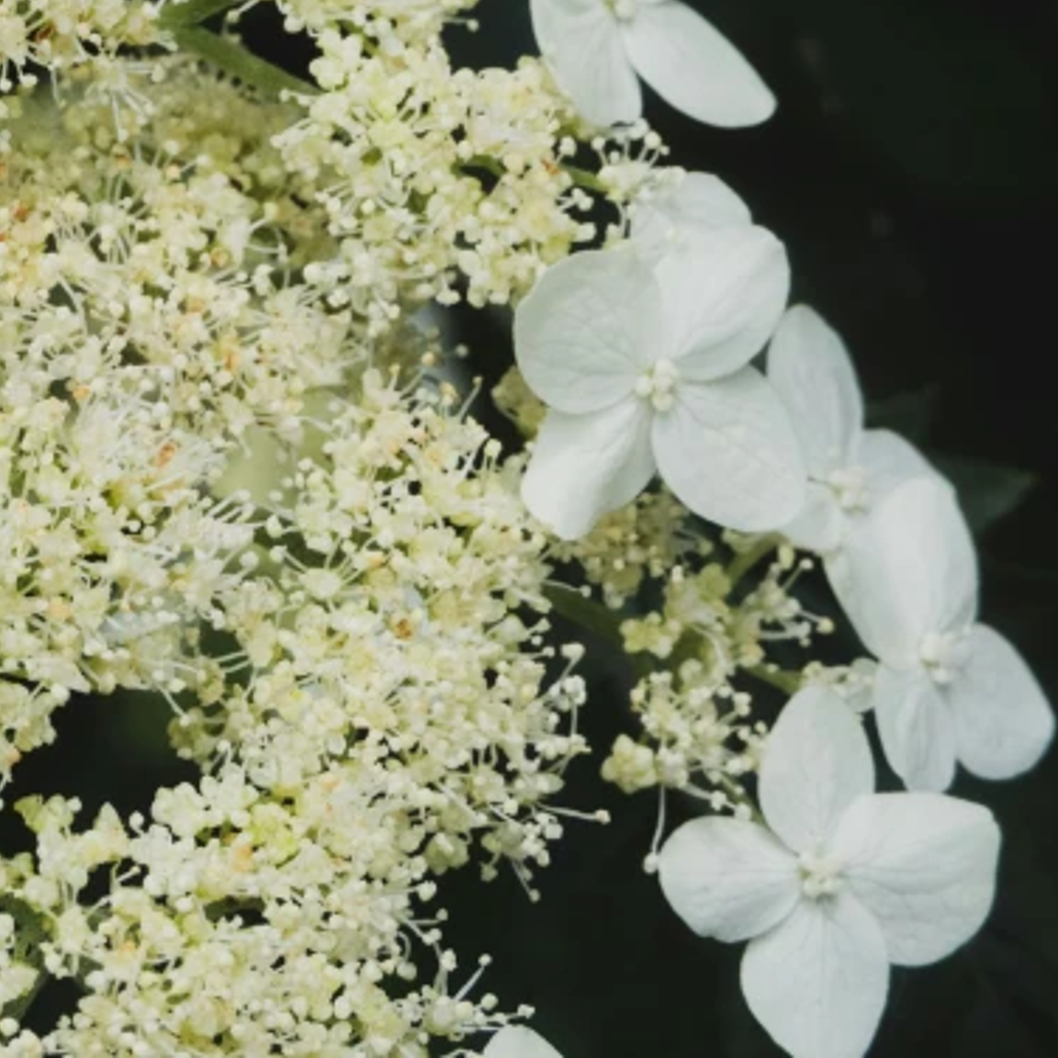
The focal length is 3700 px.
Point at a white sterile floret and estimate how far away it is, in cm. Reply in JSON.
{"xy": [938, 648], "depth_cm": 31.0}
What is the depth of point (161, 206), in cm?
29.6
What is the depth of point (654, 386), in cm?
29.4
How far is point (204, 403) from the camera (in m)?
0.294
